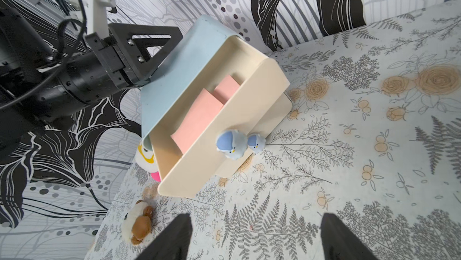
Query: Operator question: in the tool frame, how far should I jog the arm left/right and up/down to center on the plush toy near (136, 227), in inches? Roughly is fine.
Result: 10in to the left; 11in down.
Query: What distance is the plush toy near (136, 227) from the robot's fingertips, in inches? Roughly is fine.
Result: 17in.
